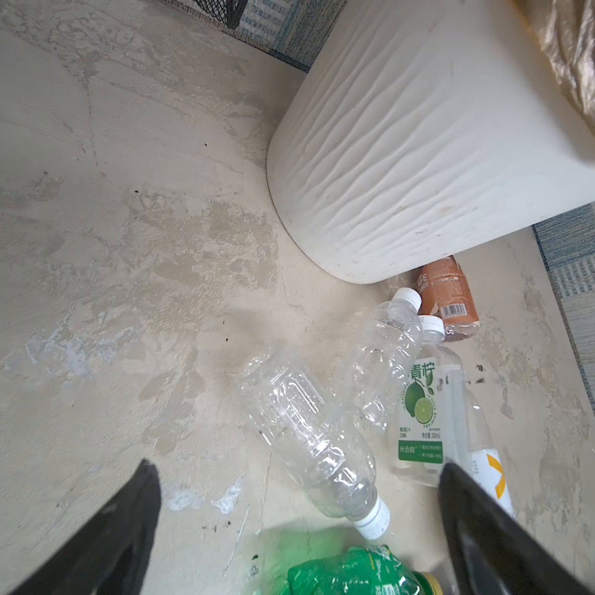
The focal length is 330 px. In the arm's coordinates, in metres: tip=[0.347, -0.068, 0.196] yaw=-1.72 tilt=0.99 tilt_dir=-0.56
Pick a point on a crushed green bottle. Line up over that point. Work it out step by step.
Crushed green bottle: pixel (365, 571)
Going straight down, the gripper lands at: (161, 457)
Offset right in the image ~ 0.158 m
Offset up in the image ~ -0.078 m
Image right, in the arm's axes = (cos(yaw), sin(yaw)) = (cos(-1.72), sin(-1.72)) = (-0.149, -0.989)
Image up, in the arm's axes = (-sin(yaw), cos(yaw)) = (0.989, -0.149)
Move = offset right * image right + offset up * image up = 0.158 * (-0.149, -0.989) + (-0.078) * (0.989, -0.149) = (-0.101, -0.145) m
New position = tip + move = (0.347, -0.068) + (-0.101, -0.145) = (0.246, -0.213) m
Distance to move = sqrt((-0.101)**2 + (-0.145)**2) = 0.177 m
Lined up before the move (within 0.02 m)? 0.177 >= 0.02, so no
